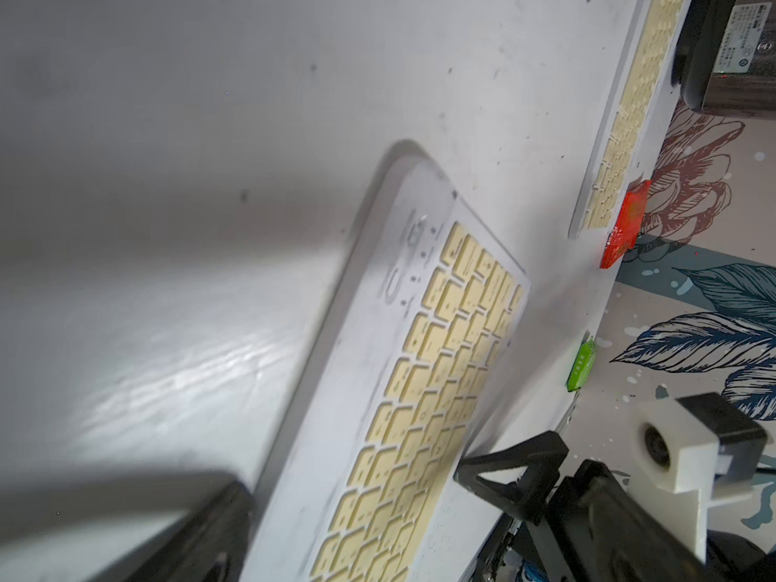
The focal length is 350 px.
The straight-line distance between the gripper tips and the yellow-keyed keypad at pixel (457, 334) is 3.1 in.
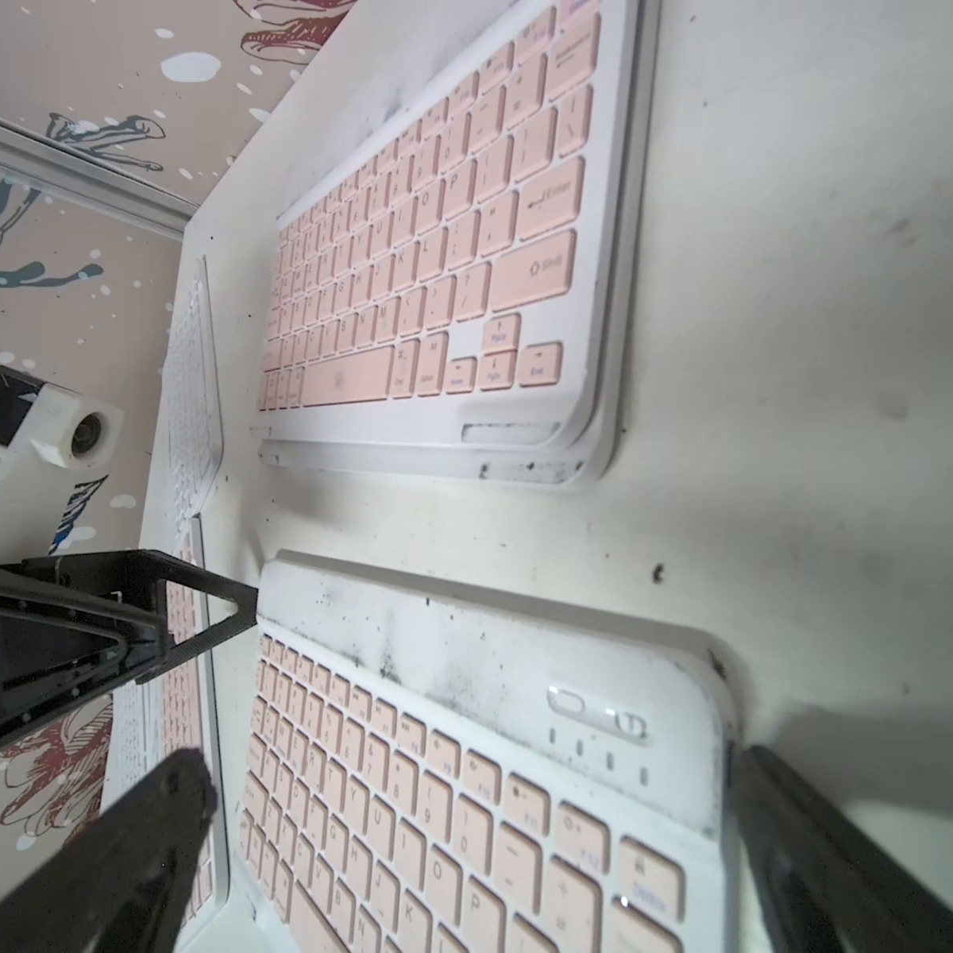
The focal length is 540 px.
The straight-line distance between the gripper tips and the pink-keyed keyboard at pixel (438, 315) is 5.0 in.
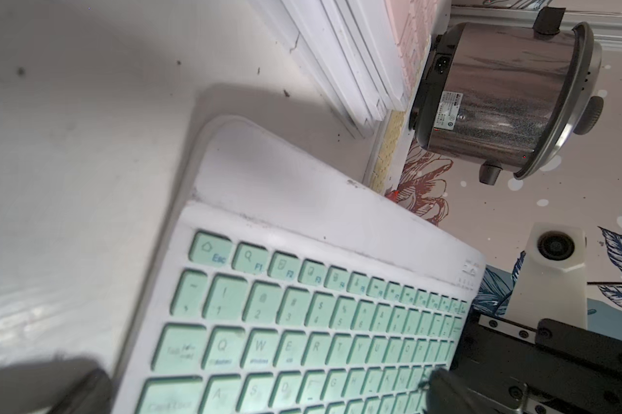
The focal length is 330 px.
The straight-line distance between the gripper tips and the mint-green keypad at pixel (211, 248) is 1.6 in.
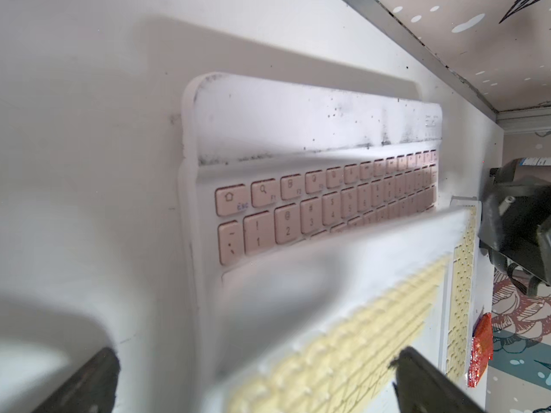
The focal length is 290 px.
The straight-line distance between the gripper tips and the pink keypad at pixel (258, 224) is 1.8 in.
